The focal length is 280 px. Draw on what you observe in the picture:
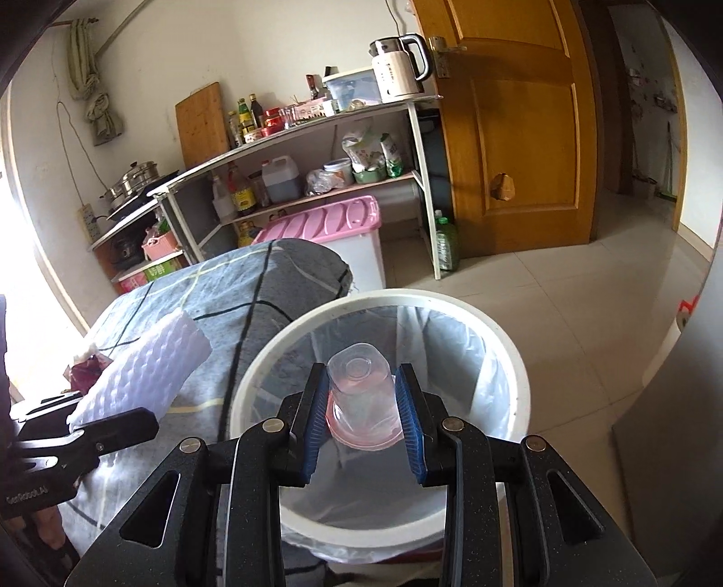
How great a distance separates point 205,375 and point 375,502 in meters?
0.21

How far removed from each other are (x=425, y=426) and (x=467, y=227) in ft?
3.92

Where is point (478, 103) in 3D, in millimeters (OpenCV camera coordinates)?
(453, -766, 782)

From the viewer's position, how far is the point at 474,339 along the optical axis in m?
0.24

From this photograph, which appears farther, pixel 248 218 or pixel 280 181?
pixel 248 218

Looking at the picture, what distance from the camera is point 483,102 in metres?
0.78

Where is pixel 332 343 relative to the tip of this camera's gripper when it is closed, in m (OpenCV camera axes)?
(-0.031, 0.008, 0.181)

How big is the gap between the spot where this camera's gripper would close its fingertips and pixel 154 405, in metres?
0.13

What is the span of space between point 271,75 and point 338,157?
0.58 metres

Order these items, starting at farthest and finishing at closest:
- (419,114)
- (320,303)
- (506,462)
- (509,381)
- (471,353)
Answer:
(419,114)
(320,303)
(471,353)
(509,381)
(506,462)

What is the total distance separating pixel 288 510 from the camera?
0.14m

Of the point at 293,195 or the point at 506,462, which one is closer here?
the point at 506,462

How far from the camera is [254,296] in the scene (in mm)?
361

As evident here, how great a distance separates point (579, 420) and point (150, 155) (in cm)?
231.1

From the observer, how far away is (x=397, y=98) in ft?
2.26

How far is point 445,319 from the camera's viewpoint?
27.1 centimetres

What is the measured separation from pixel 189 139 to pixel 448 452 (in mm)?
1671

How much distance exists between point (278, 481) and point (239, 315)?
0.30 meters

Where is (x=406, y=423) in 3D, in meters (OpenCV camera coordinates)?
(0.016, 0.041, 0.090)

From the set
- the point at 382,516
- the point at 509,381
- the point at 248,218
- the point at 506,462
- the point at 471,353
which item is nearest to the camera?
the point at 506,462

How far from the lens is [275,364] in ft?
0.89

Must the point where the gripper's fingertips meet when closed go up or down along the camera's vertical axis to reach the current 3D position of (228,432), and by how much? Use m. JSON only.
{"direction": "down", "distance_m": 0.075}

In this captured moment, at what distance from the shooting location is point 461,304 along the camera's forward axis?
9.99 inches

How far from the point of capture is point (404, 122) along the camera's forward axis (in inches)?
43.36

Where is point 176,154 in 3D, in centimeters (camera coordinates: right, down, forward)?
(-105.1, -85.9, 116.5)

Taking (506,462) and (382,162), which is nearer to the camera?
(506,462)

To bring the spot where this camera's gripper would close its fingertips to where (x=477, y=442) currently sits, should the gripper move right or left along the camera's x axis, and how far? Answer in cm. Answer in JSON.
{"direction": "right", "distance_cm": 3.3}
